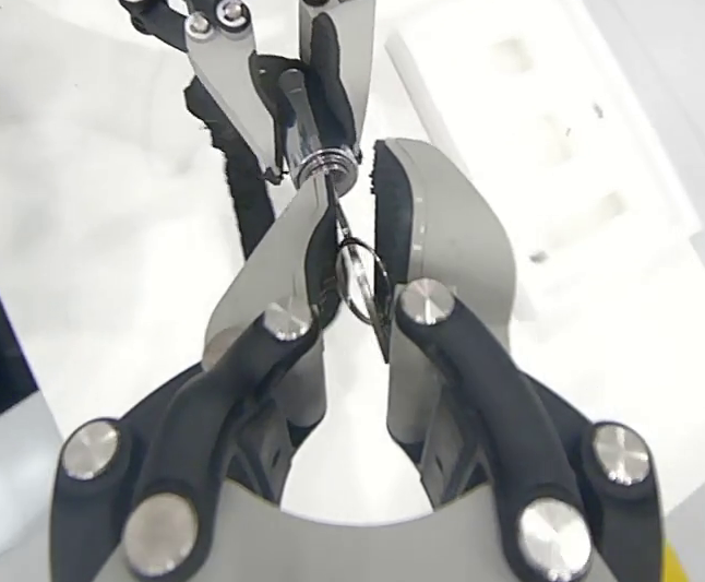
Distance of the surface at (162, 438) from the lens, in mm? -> The camera is 74 millimeters from the surface at (162, 438).
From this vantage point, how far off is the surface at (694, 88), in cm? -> It's about 117.3 centimeters away.
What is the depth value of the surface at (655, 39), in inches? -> Close to 45.6 inches.
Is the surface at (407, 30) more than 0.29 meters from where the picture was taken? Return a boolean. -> true
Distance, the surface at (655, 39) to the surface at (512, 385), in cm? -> Approximately 145.4 centimeters.
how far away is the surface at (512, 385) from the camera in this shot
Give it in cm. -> 7.8 centimeters from the camera.
